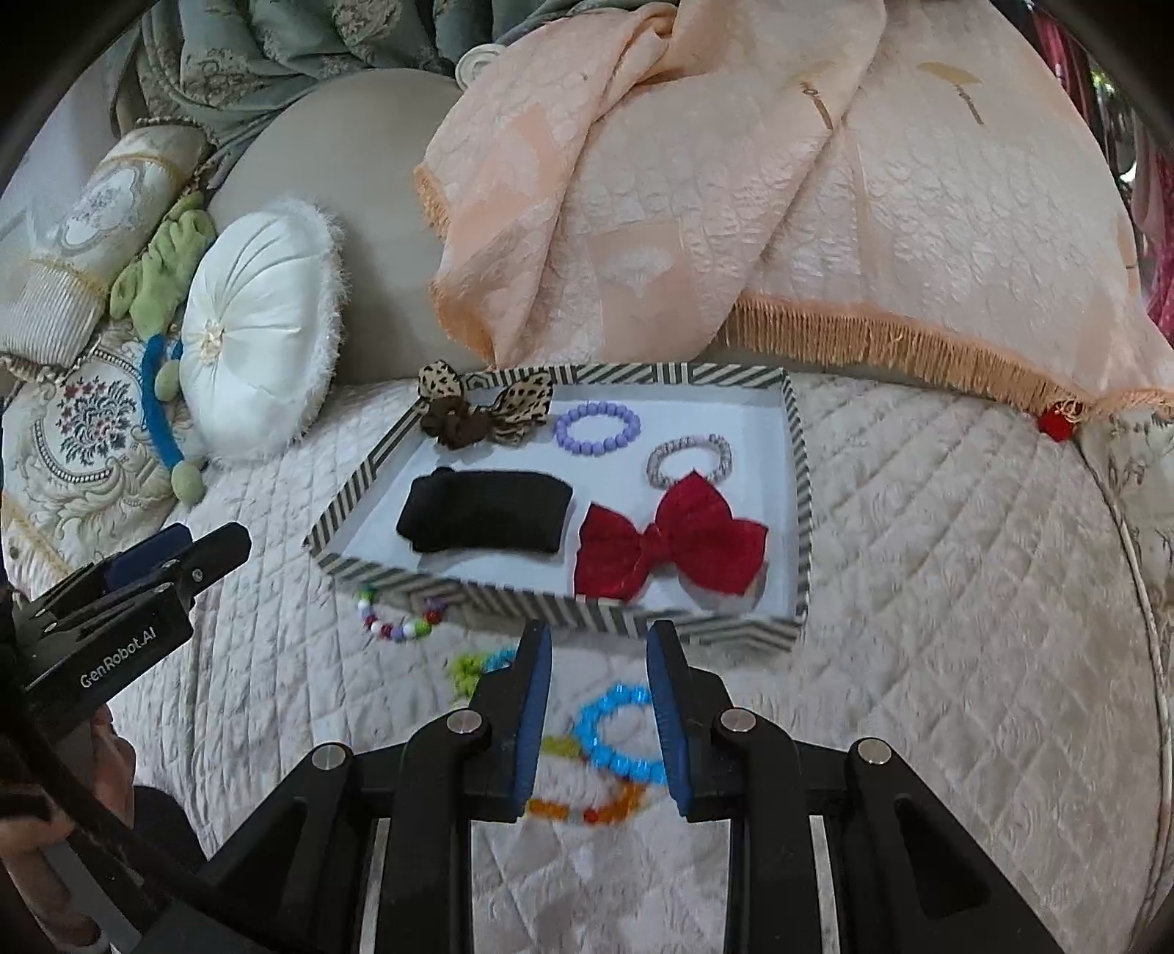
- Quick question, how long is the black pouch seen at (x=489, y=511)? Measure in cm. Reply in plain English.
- Tip to tip, the black pouch seen at (x=489, y=511) measures about 11.2 centimetres.
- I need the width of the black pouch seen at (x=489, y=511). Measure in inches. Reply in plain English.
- Edge to edge, the black pouch seen at (x=489, y=511) spans 2.1 inches.
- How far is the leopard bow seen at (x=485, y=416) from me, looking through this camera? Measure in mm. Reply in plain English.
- The camera sees the leopard bow seen at (x=485, y=416) at a depth of 369 millimetres.
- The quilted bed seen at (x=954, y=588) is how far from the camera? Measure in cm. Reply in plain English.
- The camera sees the quilted bed seen at (x=954, y=588) at a depth of 20.8 centimetres.
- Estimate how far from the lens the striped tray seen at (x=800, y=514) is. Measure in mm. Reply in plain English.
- The z-distance from the camera to the striped tray seen at (x=800, y=514) is 238 millimetres.
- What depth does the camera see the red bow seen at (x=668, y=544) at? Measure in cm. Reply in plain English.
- The red bow seen at (x=668, y=544) has a depth from the camera of 24.9 centimetres.
